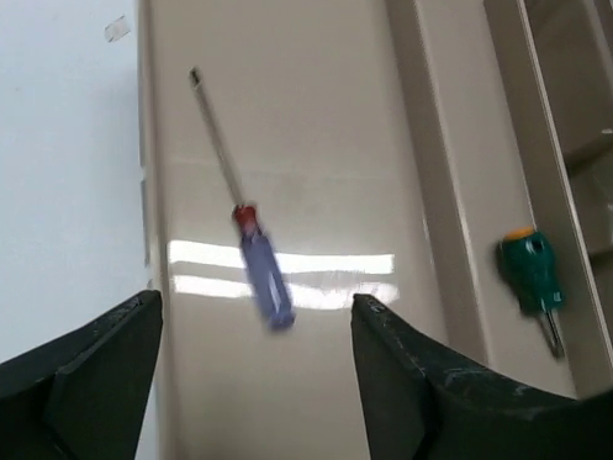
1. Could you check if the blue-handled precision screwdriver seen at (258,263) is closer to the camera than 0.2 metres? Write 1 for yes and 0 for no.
0
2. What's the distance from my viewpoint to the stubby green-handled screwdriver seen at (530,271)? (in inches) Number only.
13.7
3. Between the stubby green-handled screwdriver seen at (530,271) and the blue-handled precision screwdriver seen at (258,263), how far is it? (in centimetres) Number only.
20.1
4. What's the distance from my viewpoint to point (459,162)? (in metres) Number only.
0.379
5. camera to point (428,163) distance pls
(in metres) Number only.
0.292
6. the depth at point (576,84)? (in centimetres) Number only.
50.8
